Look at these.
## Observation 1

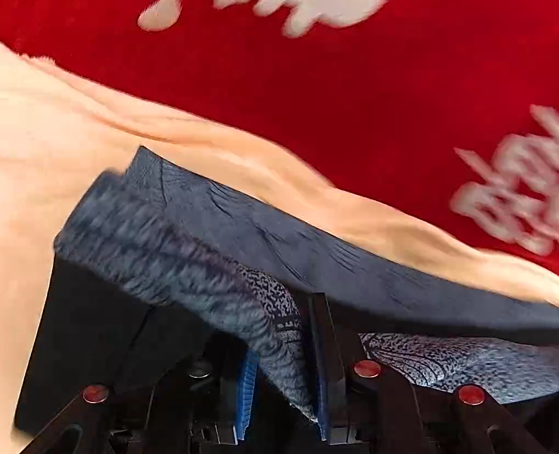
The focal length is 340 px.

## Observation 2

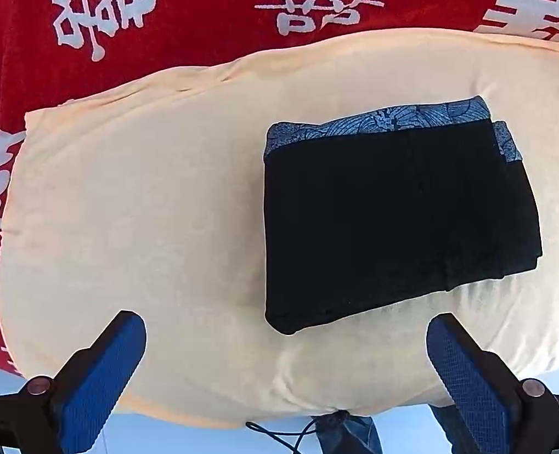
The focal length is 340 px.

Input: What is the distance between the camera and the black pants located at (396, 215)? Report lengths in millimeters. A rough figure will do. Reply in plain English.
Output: In this image, the depth of the black pants located at (396, 215) is roughly 316 millimetres.
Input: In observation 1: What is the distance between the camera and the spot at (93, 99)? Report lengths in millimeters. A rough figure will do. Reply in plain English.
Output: The spot at (93, 99) sits 230 millimetres from the camera.
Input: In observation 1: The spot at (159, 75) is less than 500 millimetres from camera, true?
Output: Yes.
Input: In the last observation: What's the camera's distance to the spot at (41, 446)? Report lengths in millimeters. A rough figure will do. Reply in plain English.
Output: The distance between the lens and the spot at (41, 446) is 49 millimetres.
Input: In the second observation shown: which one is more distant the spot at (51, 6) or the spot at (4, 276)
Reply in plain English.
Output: Measured from the camera, the farther of the spot at (51, 6) and the spot at (4, 276) is the spot at (4, 276).
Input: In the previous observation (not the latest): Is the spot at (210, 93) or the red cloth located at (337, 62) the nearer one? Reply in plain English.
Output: Between the spot at (210, 93) and the red cloth located at (337, 62), the one closer to the camera is the red cloth located at (337, 62).
